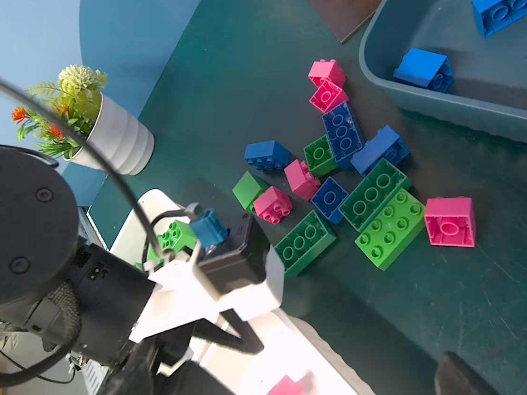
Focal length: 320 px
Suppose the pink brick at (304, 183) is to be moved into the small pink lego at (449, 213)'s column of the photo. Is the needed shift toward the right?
yes
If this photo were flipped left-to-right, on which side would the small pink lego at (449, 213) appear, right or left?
left
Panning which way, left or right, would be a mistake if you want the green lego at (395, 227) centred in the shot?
left
